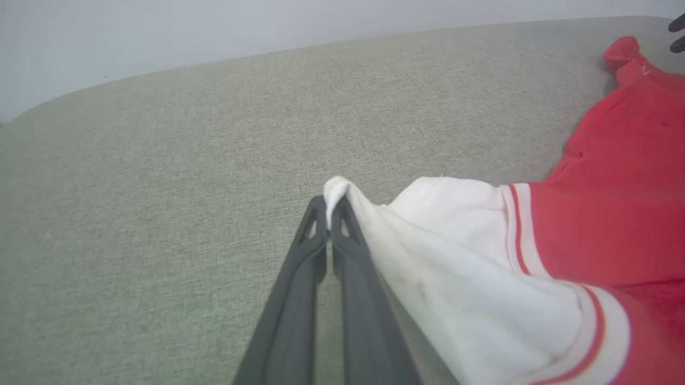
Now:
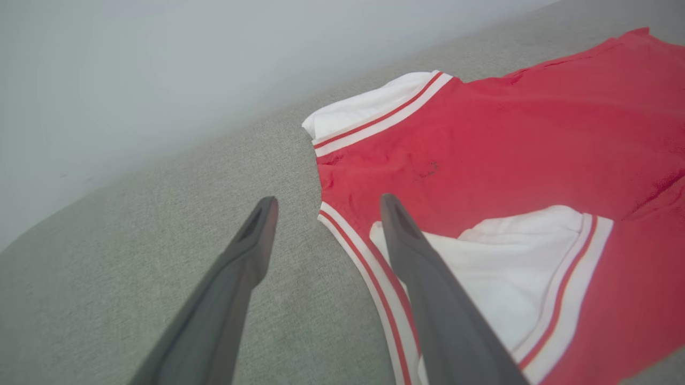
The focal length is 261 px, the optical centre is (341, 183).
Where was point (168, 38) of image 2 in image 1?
out of view
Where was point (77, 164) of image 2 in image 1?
[115, 70]
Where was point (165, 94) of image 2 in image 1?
[205, 21]
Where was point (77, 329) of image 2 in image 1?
[78, 145]
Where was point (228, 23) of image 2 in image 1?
out of view
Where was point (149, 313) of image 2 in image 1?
[140, 139]
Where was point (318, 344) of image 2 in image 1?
[271, 171]
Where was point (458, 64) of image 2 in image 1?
[468, 29]
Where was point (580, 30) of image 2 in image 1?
[591, 24]
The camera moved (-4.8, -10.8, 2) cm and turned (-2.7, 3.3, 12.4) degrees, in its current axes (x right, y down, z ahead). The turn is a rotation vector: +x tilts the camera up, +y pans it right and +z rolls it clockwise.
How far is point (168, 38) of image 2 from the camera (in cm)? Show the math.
In image 1: out of view, so can't triangulate
Depth by eye ≈ 36.0 cm
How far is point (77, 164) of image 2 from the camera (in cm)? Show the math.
In image 1: (115, 70)
Lens distortion: too large to triangulate
Depth by eye ≈ 43.2 cm
